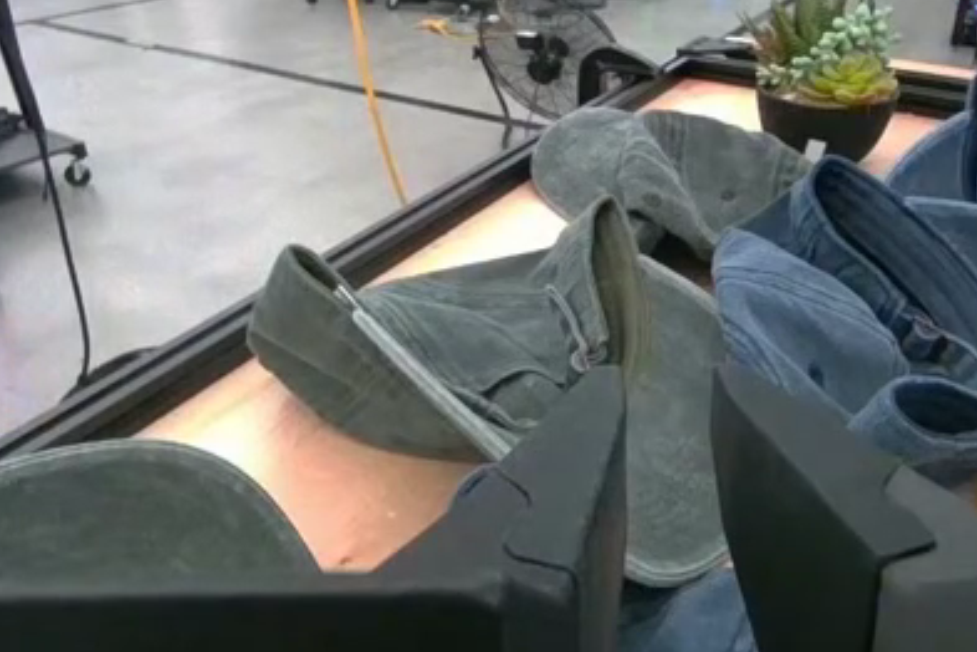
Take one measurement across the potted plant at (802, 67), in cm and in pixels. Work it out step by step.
Actual size: about 9.3 cm
Edge pixels: (756, 75), (885, 53)
Size in the image = sqrt((885 - 756)^2 + (75 - 53)^2) = 131 px
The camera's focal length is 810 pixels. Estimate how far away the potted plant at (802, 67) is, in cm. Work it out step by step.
Distance = focal length * actual size / size in the image = 810 * 9.3 / 131 = 57.5 cm
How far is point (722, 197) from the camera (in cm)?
51.2
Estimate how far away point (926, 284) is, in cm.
39.2
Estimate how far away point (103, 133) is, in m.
3.102
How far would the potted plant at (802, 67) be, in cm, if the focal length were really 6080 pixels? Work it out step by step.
Distance = focal length * actual size / size in the image = 6080 * 9.3 / 131 = 431.6 cm
